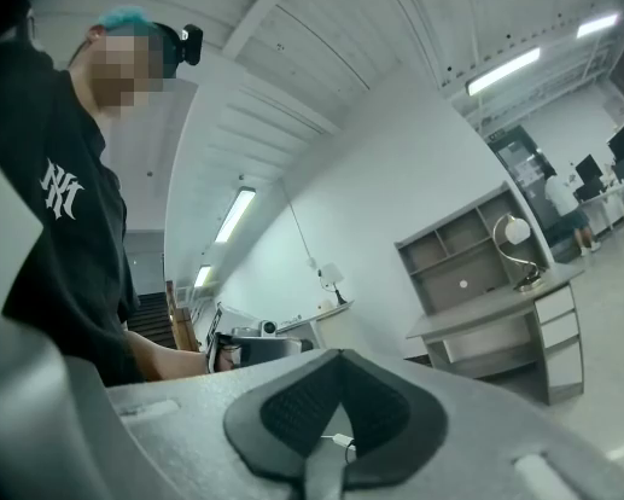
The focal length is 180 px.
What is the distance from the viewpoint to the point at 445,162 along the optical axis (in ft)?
3.535

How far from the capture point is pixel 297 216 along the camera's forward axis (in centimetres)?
223.7

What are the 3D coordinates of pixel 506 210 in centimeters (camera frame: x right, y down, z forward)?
(124.6, -27.5, 78.1)

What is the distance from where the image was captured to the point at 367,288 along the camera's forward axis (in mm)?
1576

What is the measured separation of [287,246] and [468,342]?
214.9 centimetres

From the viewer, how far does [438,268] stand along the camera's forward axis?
1130 millimetres

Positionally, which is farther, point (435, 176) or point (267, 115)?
point (267, 115)

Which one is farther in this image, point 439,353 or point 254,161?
point 254,161

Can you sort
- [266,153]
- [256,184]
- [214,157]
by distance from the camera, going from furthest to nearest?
[256,184] > [266,153] > [214,157]

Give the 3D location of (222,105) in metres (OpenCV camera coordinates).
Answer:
(-0.757, -1.153, 1.221)

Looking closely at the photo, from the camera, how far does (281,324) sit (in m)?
2.513

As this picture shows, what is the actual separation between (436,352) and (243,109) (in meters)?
2.496

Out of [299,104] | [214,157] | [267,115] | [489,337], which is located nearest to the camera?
[489,337]

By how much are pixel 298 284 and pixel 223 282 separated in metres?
2.703

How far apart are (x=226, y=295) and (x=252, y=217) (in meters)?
2.126

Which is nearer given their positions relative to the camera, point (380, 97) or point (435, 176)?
point (435, 176)

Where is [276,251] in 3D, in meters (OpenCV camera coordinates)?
(-0.487, 0.024, 2.545)

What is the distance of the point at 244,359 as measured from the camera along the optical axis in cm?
20.4

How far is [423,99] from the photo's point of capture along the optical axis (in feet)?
3.737

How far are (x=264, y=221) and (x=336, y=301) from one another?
5.388 feet

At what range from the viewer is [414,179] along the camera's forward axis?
126.0 centimetres

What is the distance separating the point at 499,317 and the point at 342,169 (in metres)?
1.749

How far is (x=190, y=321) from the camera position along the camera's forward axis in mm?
1774
